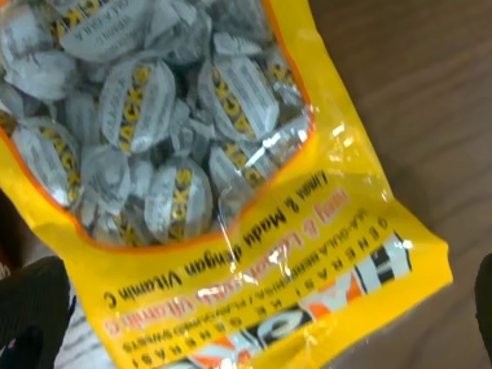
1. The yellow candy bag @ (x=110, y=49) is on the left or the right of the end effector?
left
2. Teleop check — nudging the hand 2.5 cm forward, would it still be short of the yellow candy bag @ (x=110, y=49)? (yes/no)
yes
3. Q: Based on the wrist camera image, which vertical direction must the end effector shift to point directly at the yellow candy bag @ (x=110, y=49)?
up
